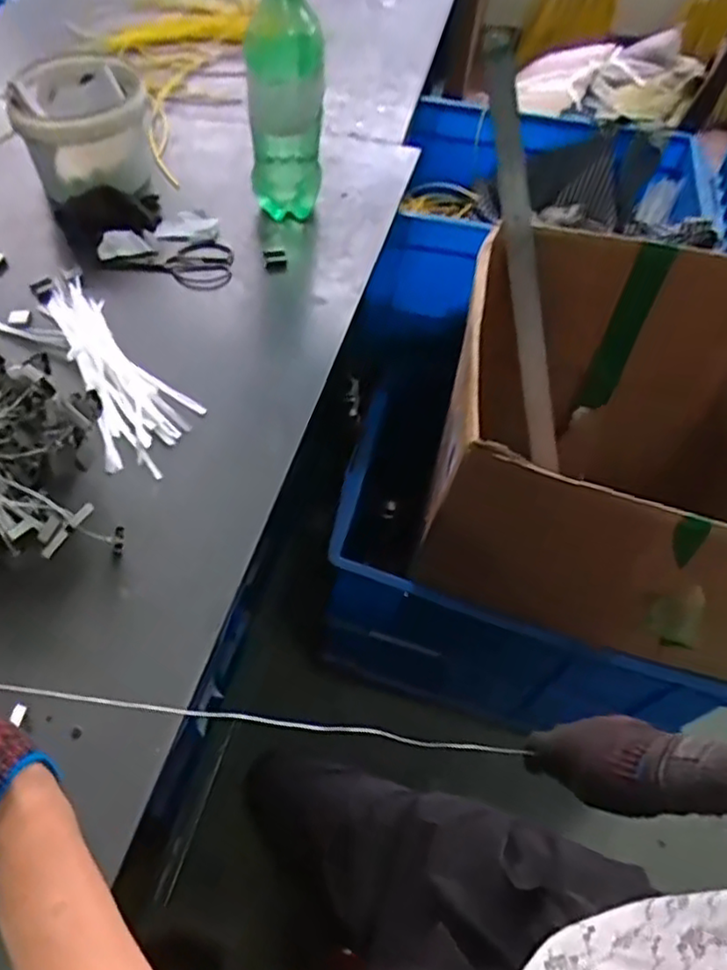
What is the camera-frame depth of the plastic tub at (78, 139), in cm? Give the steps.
Edge pixels: (63, 57), (63, 205)
True size parallel to the image plane ≈ 21.4 cm
Size in pixels = 205 - 57 = 148 px
Focal length ≈ 690 px
Depth = focal length · true size / size in pixels = 690 · 21.4 / 148 = 99.8 cm
